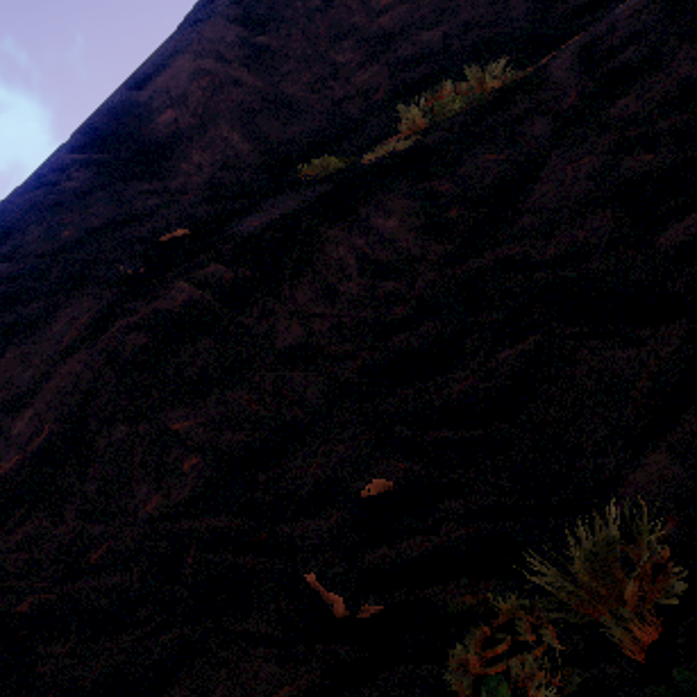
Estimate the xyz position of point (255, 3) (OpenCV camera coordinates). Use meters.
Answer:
(-1.50, -5.27, 11.37)

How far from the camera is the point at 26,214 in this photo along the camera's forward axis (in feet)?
30.8

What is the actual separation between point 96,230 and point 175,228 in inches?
43.6

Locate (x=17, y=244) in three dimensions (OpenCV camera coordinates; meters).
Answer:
(-4.20, -1.31, 8.83)

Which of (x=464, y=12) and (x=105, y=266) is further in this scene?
(x=464, y=12)

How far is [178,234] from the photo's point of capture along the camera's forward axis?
26.7 feet

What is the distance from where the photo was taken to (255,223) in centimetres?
705

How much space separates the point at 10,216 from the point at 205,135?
2.89m

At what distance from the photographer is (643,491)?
4251 mm

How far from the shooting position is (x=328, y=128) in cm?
992

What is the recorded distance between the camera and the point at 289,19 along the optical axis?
11.2 m

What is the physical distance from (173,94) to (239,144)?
148 cm

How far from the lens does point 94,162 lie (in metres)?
9.89

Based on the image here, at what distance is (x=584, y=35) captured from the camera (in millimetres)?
7965

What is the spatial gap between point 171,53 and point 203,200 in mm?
3510

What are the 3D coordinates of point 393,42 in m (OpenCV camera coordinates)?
(0.56, -4.29, 10.61)

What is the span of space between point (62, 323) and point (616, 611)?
18.7 ft

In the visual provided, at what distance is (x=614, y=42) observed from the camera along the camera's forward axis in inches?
288

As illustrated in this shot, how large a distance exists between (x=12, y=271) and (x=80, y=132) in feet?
10.00
